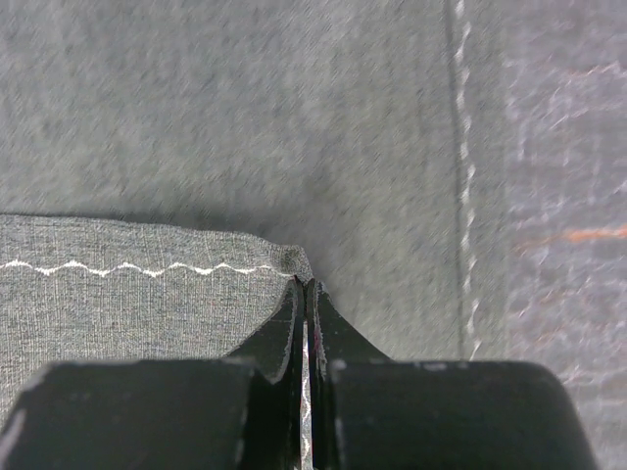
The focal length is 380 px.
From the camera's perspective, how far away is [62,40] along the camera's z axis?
14.4 cm

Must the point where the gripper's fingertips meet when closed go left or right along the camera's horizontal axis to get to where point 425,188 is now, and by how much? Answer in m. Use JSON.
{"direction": "right", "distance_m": 0.057}

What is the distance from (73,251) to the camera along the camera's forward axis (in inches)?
6.18

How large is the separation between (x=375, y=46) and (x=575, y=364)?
212 mm

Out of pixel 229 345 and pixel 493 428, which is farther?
pixel 229 345

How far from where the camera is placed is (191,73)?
0.507 feet

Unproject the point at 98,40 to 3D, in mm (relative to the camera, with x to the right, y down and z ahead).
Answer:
(-82, -75, 146)

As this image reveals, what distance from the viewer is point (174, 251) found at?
6.35 inches

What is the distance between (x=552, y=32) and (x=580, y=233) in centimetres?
10.4

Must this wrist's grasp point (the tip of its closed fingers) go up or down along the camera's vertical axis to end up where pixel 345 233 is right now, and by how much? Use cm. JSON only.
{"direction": "up", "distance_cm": 2.2}

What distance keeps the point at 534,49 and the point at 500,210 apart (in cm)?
7.8

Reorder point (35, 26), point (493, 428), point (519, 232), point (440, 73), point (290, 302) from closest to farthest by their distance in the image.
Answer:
point (493, 428), point (290, 302), point (35, 26), point (440, 73), point (519, 232)

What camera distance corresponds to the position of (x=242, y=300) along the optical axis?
173 mm

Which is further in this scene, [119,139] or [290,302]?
[119,139]

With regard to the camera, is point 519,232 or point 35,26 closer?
point 35,26

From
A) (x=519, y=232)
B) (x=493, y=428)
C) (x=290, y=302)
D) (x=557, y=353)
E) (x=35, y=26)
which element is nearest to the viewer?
(x=493, y=428)

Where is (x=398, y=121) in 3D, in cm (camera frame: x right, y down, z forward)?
(4.0, -5.2, 17.5)

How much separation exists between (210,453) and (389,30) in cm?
17.8

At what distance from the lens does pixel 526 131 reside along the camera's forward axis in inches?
7.41

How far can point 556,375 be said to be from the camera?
0.223m

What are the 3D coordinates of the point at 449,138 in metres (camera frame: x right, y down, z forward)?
(0.065, -0.046, 0.181)

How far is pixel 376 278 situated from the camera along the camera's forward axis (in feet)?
0.617

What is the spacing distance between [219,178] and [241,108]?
0.031 metres

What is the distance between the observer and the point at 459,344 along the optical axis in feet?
0.673

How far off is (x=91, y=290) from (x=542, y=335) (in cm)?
23.3

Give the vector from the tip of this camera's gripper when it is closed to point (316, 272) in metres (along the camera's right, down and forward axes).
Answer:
(0.004, -0.003, 0.033)

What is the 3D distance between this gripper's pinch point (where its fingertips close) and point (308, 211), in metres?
0.041
